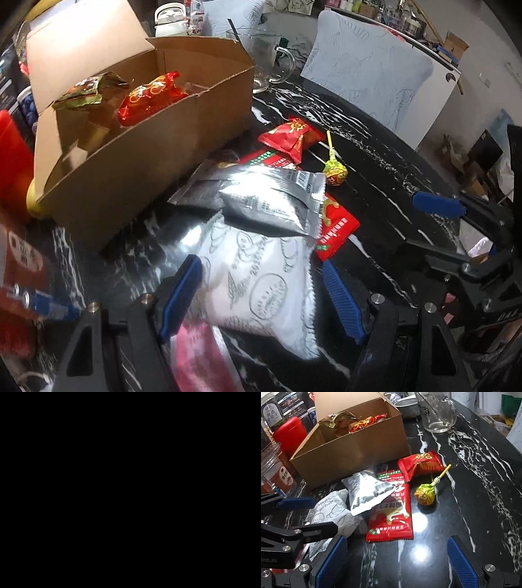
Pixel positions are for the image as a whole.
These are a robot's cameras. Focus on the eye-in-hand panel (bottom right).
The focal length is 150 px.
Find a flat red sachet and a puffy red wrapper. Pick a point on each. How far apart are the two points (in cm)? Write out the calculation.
Flat red sachet: at (392, 513), depth ~ 19.9 cm
Puffy red wrapper: at (419, 466), depth ~ 22.6 cm
Offset in the image plane ~ 8.1 cm
Depth offset = 22.6 - 19.9 = 2.7 cm
Total distance = sqrt(offset in the image plane**2 + depth offset**2) = sqrt(8.1**2 + 2.7**2) = 8.5 cm
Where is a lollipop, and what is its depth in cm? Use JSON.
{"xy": [425, 494], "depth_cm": 18.9}
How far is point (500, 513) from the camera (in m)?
0.165
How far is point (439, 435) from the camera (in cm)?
32.5
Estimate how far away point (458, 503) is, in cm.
19.4
